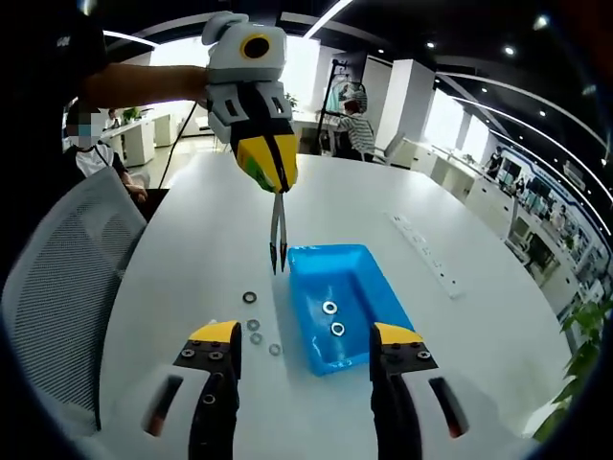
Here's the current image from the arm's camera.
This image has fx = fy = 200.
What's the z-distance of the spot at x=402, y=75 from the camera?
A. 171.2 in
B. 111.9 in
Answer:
B
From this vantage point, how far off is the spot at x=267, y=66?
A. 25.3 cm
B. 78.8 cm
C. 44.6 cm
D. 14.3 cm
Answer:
D
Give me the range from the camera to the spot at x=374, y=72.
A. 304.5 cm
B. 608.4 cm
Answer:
A
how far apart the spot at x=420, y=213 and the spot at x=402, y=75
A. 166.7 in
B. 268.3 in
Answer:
A
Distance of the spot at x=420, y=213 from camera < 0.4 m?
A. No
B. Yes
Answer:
A
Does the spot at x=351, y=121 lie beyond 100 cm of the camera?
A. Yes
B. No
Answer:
A
